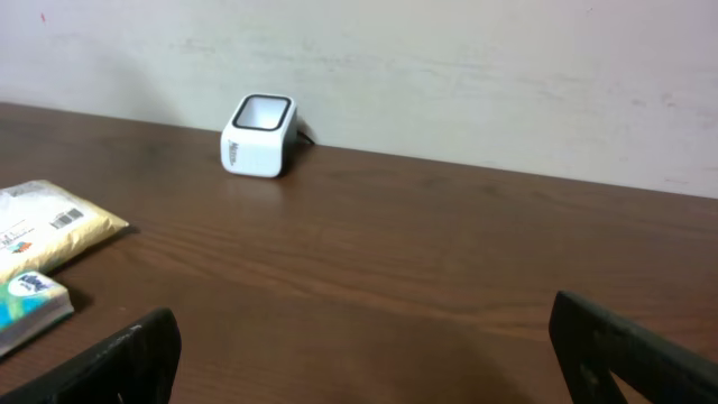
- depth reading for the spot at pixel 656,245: 430 millimeters
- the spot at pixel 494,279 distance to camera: 361 millimeters
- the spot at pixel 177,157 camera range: 557 millimeters
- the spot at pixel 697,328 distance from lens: 323 millimeters
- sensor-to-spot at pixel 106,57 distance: 633 millimeters
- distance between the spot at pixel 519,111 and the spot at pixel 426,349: 402 millimeters
